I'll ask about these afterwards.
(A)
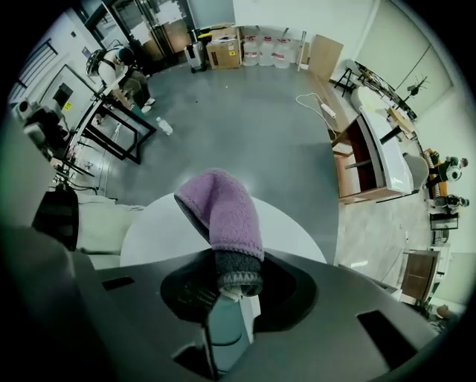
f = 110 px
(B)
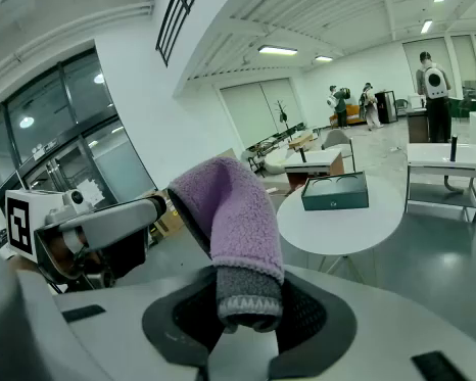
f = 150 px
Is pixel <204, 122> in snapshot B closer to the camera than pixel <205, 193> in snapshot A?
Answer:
No.
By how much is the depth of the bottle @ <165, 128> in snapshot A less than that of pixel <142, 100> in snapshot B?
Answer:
69 inches.
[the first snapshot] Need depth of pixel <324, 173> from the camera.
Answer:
About 33 inches.
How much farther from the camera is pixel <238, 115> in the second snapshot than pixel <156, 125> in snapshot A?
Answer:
119 inches.
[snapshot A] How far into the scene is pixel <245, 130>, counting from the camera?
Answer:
About 39 inches.
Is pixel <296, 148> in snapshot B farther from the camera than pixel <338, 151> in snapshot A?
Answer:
Yes.
